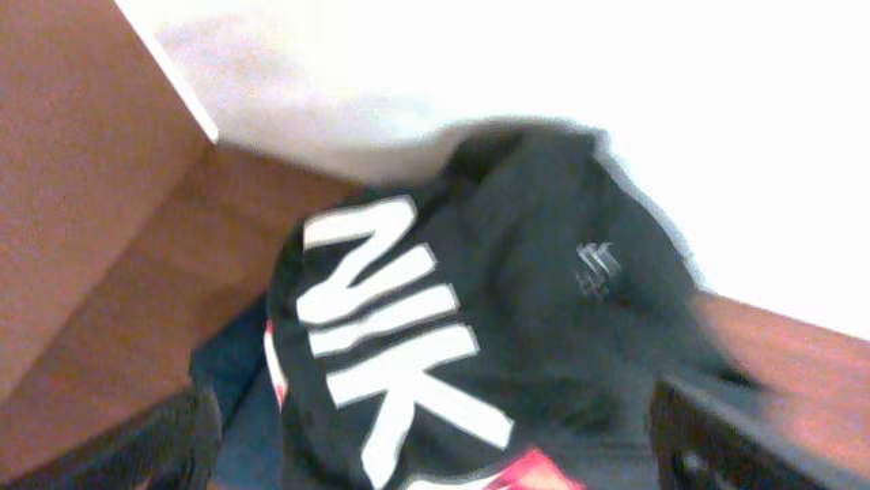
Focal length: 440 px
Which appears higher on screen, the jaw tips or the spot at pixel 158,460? In the photo, the jaw tips appear higher than the spot at pixel 158,460.
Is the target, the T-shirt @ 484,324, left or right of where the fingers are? Looks like right.
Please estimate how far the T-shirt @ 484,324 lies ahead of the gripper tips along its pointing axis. 0.118 metres.
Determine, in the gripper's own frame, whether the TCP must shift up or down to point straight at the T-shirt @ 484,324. It's down in the gripper's frame.
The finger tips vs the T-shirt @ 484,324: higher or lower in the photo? In the photo, the finger tips appear lower than the T-shirt @ 484,324.
